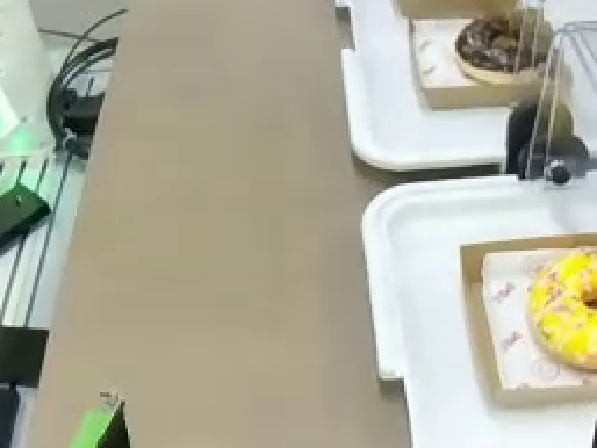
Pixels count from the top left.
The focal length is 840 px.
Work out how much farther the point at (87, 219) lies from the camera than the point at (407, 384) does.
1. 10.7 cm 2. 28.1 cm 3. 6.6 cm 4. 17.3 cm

4

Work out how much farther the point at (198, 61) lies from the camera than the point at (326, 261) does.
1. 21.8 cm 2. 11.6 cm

1

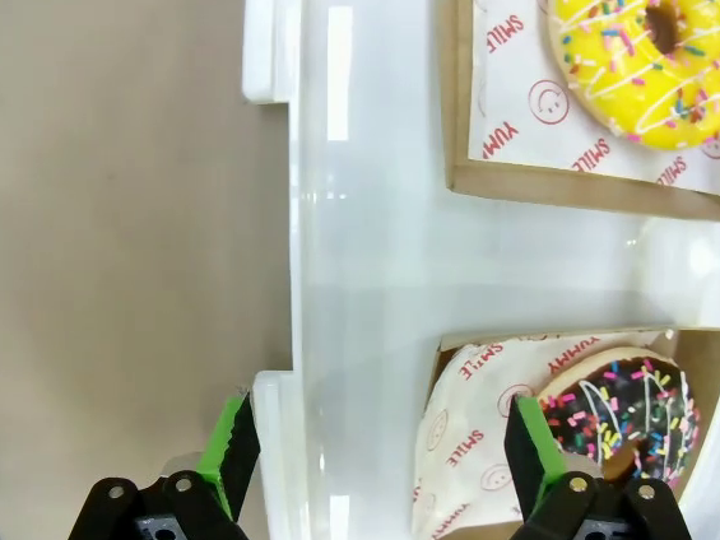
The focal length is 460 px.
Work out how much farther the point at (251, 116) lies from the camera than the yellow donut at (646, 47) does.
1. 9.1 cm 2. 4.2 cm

2

